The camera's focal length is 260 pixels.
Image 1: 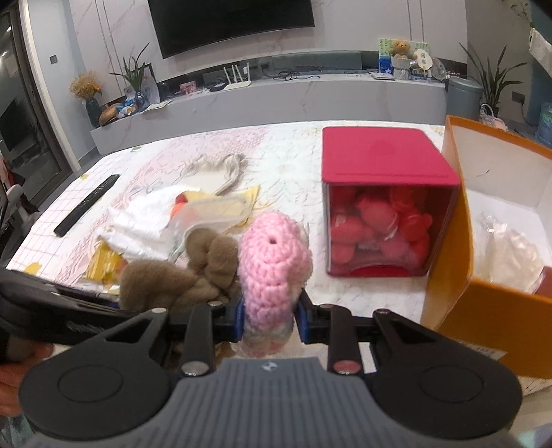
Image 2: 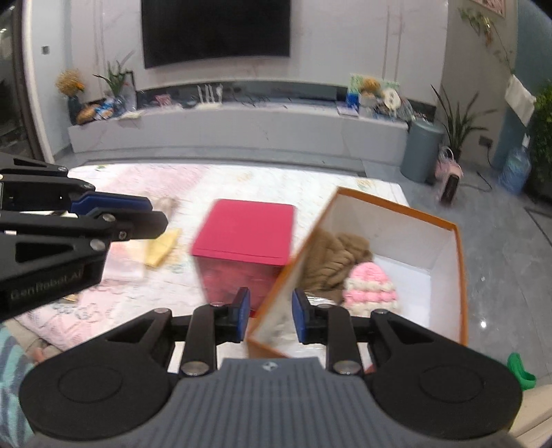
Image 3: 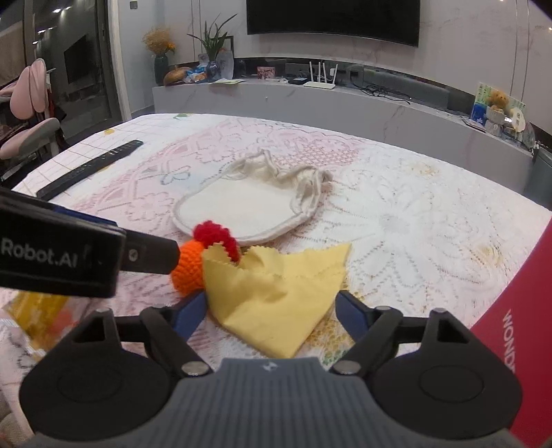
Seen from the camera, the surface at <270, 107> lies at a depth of 153.0 cm.
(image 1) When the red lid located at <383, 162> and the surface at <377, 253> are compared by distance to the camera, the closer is the red lid located at <383, 162>.
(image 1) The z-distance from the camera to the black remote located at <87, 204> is 46.8 cm.
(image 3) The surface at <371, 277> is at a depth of 18.6 cm.
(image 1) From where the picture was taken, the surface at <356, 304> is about 22.9 cm away.
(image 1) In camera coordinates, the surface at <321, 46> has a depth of 135.8 cm.
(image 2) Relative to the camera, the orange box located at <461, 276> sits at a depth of 24.8 cm.
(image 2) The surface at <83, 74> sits 156.0 cm from the camera.
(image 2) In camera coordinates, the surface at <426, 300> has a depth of 33.6 cm.
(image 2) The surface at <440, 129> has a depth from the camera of 124.6 cm.
